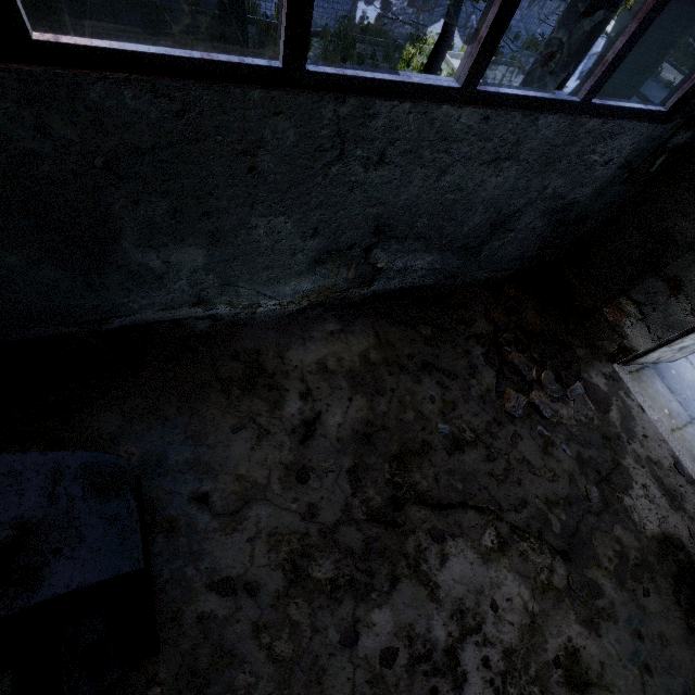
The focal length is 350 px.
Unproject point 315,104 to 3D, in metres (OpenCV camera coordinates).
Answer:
(-0.21, -1.55, 2.22)

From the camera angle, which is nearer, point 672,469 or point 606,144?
point 606,144

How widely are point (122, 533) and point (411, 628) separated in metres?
2.68

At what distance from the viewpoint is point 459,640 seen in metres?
3.21

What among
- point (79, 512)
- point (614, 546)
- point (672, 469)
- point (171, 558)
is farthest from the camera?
point (672, 469)

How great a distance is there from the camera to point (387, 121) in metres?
2.49

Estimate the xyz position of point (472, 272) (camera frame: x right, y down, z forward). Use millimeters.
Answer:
(1820, -1095, 5043)

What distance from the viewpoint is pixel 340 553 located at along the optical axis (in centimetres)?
331

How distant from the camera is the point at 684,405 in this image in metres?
5.62

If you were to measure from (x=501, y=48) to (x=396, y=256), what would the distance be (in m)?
12.7

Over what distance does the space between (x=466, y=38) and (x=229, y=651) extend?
1585 centimetres

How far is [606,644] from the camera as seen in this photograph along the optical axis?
3.51m

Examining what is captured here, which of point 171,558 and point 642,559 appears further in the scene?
point 642,559

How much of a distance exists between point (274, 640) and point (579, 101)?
5.25 meters

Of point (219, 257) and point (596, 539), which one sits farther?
point (596, 539)

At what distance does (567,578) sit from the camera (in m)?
3.72

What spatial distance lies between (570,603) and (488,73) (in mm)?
12860

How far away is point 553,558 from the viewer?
379 centimetres

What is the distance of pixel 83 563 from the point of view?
1.64 metres

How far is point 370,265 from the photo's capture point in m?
4.01

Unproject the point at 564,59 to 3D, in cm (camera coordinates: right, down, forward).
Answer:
(291, -387, 467)

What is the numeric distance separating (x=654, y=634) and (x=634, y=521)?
111 centimetres

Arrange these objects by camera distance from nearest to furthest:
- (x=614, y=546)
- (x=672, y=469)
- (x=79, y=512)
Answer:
(x=79, y=512)
(x=614, y=546)
(x=672, y=469)
